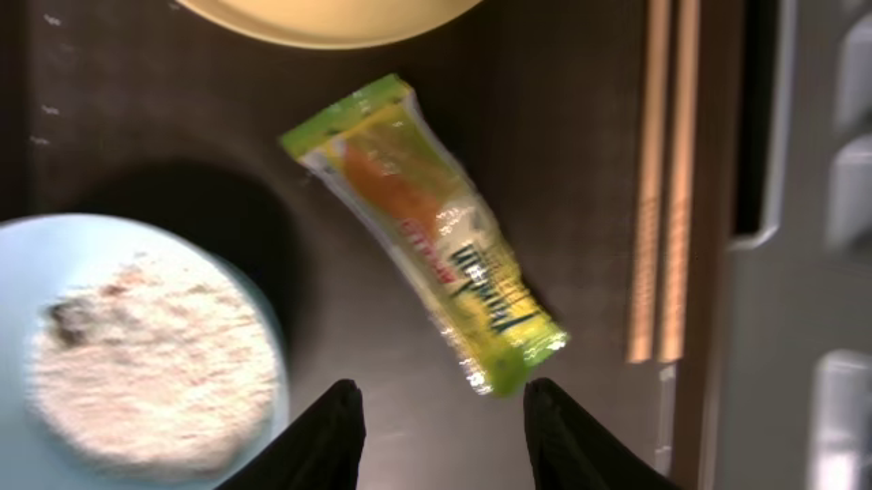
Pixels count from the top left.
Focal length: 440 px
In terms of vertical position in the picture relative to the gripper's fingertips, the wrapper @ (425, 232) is further up.
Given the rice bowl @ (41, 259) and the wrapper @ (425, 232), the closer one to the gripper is the wrapper.
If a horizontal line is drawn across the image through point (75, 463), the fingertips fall above it.
